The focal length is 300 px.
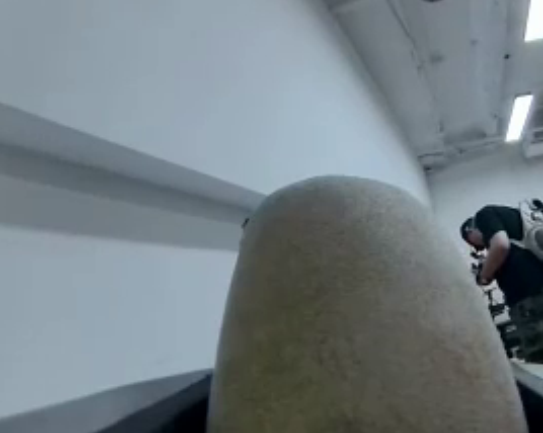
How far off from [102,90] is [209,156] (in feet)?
0.975

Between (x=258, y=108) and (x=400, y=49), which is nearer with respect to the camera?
(x=258, y=108)

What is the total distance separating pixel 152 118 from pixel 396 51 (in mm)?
2624

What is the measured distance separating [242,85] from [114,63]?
1.452ft

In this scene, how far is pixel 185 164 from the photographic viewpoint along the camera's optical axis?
722mm

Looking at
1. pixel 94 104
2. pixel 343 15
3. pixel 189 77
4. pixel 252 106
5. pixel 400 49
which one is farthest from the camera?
pixel 400 49

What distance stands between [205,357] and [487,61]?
3.739 metres

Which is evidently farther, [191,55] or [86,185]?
[191,55]

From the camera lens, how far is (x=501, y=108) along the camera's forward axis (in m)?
3.370

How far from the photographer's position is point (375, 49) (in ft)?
8.136

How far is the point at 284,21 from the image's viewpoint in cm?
131.3

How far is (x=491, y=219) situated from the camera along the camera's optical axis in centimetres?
141.2

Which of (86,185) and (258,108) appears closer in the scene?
(86,185)

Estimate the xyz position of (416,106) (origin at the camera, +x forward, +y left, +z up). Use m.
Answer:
(3.284, -1.688, 1.376)

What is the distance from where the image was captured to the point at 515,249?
1267 mm

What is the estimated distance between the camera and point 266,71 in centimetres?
110.4

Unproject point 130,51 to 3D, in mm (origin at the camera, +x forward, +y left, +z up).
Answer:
(635, 322, 350)

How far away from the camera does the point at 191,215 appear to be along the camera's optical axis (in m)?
0.920

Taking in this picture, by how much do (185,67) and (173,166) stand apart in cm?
26.7

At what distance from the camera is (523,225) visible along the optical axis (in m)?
1.262

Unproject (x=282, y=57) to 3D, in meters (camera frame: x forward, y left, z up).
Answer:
(1.232, -0.020, 0.670)

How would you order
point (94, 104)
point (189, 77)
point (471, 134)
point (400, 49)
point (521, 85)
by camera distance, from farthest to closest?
point (471, 134) → point (521, 85) → point (400, 49) → point (189, 77) → point (94, 104)

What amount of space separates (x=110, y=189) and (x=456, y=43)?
127.76 inches
